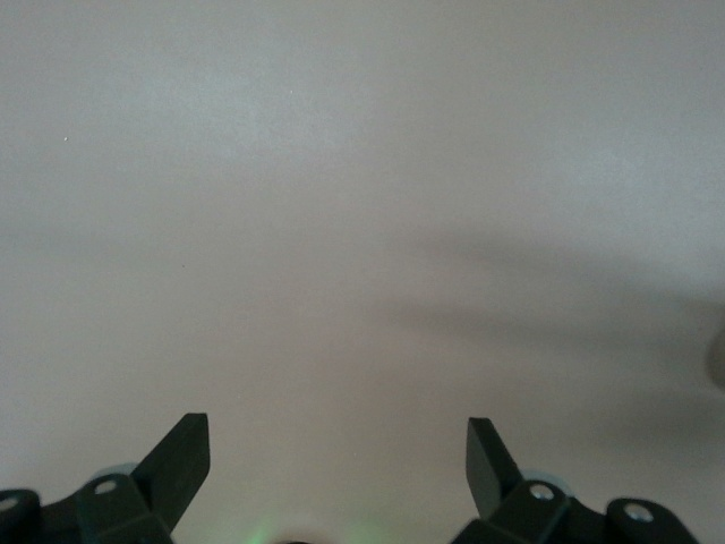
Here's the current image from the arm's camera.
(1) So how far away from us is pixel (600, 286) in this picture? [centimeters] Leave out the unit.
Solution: 55.6
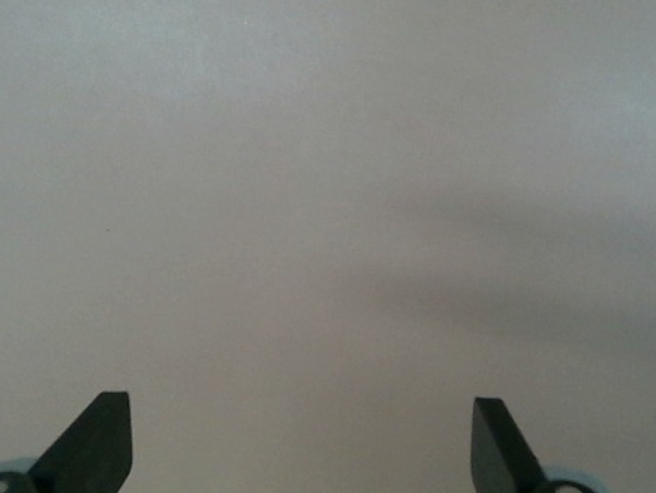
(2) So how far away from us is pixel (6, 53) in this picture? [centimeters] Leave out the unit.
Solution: 58.1
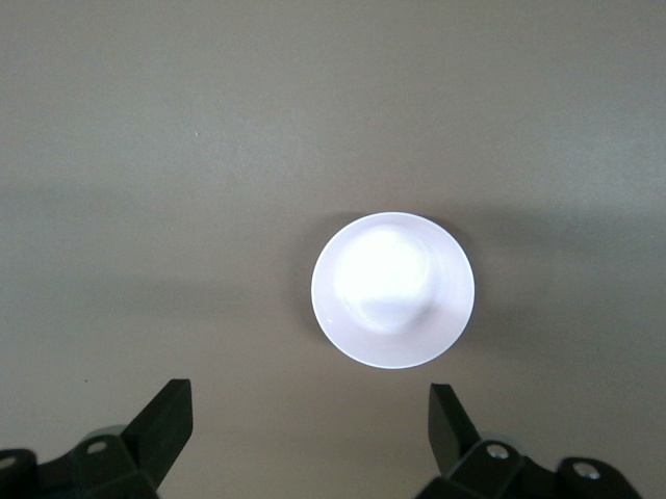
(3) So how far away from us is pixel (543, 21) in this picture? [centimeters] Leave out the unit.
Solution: 29.9
